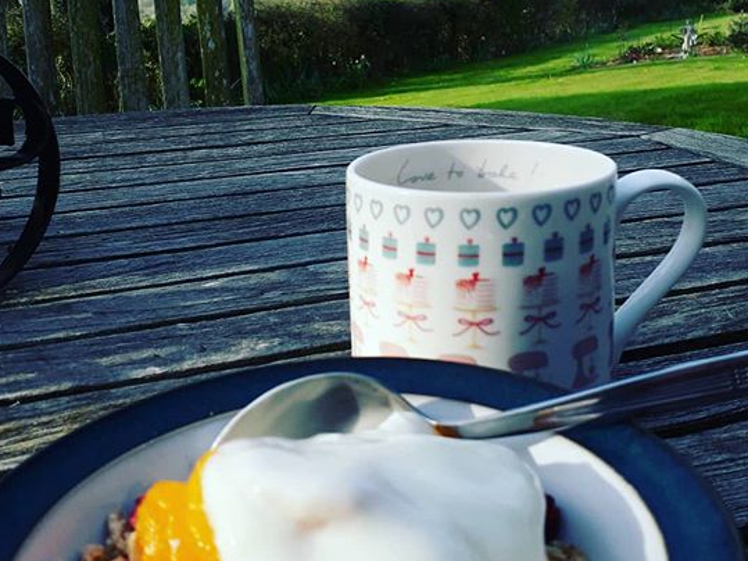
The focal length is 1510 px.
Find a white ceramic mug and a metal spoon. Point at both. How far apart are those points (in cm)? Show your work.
White ceramic mug: pixel (501, 256), depth ~ 43.6 cm
Metal spoon: pixel (541, 415), depth ~ 38.9 cm
Gap across the image ~ 3.9 cm
Depth gap = 43.6 - 38.9 = 4.7 cm
Distance = sqrt(gap across the image**2 + depth gap**2) = sqrt(3.9**2 + 4.7**2) = 6.1 cm
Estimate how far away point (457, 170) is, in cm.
52.3
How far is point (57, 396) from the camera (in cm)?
49.9
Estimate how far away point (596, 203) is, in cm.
45.0
